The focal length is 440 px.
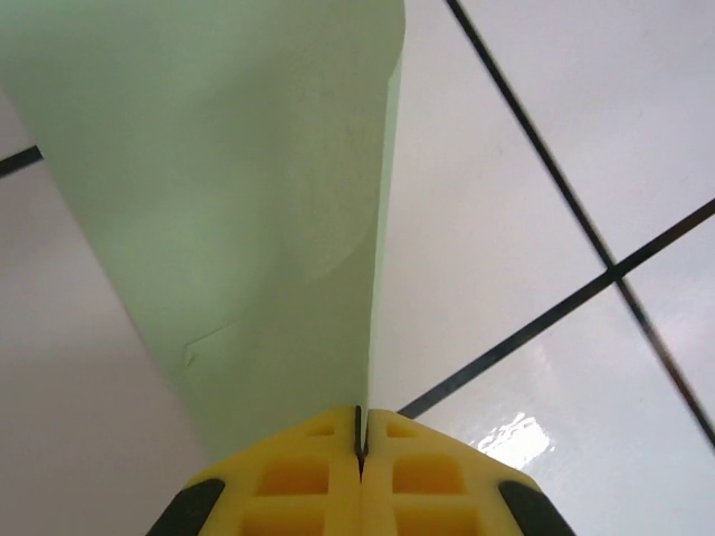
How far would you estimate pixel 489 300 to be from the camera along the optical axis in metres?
0.118

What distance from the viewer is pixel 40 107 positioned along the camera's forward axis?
0.105 meters

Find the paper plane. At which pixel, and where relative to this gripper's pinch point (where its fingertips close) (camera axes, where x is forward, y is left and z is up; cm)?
(223, 201), offset (1.5, 3.4, 5.1)

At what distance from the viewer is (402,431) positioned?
0.262ft

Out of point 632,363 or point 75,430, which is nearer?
point 75,430

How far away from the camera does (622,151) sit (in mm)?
129

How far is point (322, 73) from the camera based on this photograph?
116mm

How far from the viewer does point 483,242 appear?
119mm

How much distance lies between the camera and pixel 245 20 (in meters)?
0.114

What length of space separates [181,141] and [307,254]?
0.042 metres

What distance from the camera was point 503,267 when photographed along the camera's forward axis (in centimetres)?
11.9

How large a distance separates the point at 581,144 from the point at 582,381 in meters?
0.067

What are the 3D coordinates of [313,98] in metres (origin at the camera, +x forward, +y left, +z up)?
(0.115, 0.011, 0.045)

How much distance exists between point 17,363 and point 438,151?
11.5 cm

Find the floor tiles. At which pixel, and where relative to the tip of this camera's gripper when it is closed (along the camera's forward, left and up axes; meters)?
(525, 168), offset (0.030, -0.046, 0.063)

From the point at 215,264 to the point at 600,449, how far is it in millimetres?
113

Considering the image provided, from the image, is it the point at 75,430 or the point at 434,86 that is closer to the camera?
the point at 75,430

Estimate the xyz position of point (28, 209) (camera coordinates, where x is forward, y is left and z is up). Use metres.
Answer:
(0.103, 0.077, 0.014)
